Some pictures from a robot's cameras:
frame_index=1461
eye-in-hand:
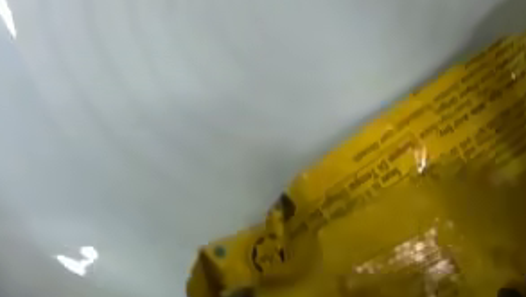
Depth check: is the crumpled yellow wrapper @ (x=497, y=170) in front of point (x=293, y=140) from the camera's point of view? Yes
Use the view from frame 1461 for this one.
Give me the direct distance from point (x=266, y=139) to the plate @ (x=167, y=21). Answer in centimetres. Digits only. 3.0
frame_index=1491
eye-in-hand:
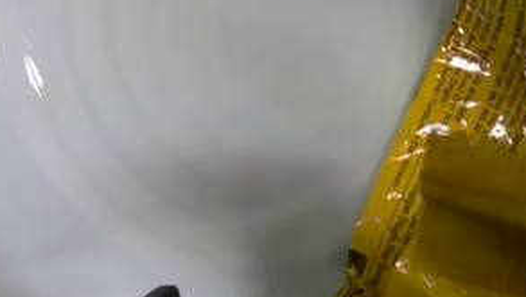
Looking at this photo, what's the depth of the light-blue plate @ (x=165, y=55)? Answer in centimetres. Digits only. 11.6
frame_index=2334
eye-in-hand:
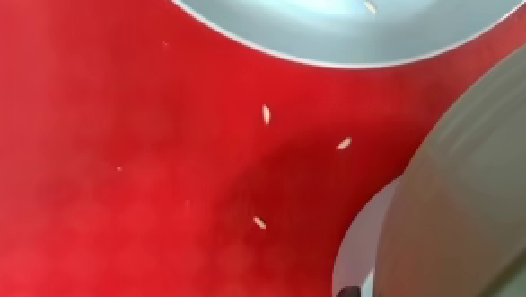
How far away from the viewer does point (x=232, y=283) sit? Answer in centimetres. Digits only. 23.5
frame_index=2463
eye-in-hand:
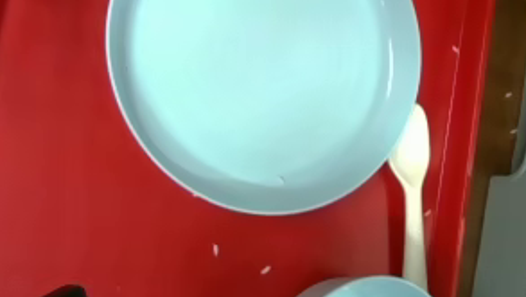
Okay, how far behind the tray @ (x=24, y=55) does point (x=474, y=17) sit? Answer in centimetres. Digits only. 8.0
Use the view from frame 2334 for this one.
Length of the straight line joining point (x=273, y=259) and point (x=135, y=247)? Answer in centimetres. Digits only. 5.1
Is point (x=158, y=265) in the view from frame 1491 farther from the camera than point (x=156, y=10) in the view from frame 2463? No
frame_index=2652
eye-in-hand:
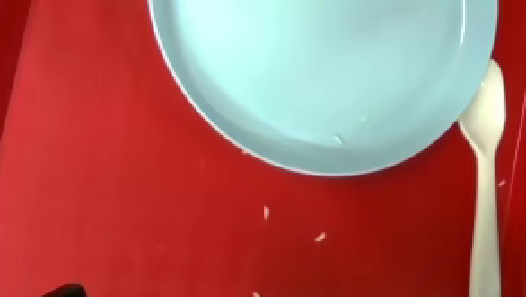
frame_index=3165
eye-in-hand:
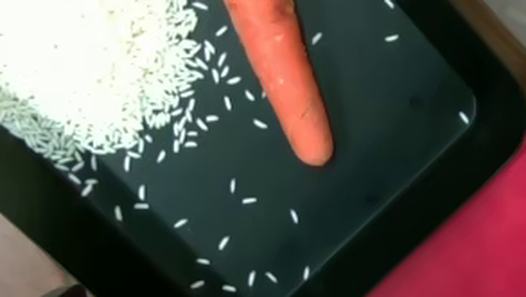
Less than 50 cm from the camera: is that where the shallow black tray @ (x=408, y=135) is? Yes
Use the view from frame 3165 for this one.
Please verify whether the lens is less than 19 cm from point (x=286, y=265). No
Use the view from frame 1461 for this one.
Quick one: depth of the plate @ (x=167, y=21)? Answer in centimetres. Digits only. 11.4
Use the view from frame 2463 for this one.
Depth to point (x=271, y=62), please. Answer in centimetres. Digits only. 34.6
